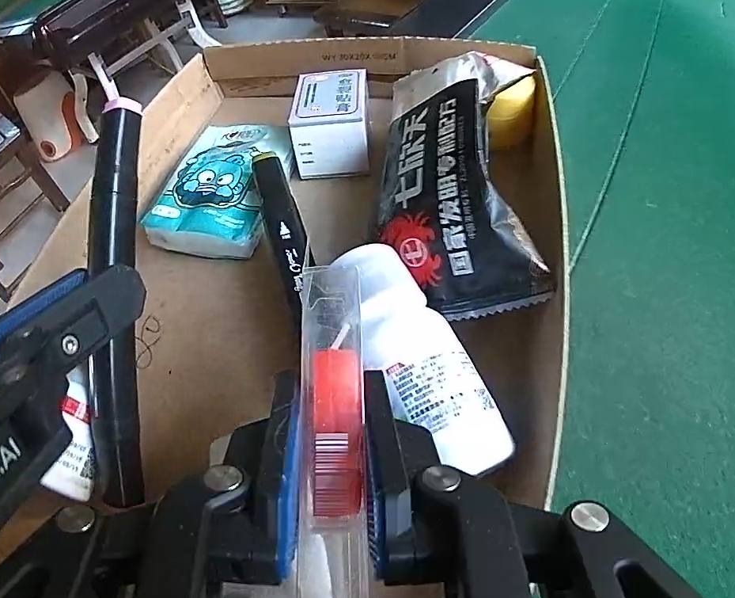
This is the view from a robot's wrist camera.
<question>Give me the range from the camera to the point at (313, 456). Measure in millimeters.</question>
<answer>Around 102 mm</answer>
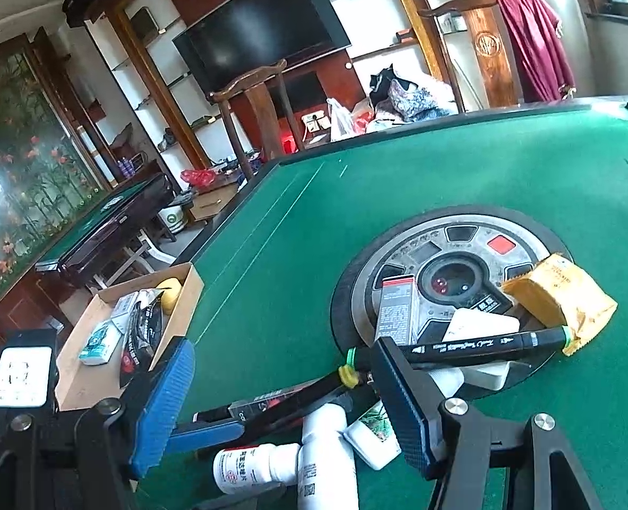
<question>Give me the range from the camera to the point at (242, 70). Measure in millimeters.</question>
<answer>Around 2110 mm</answer>
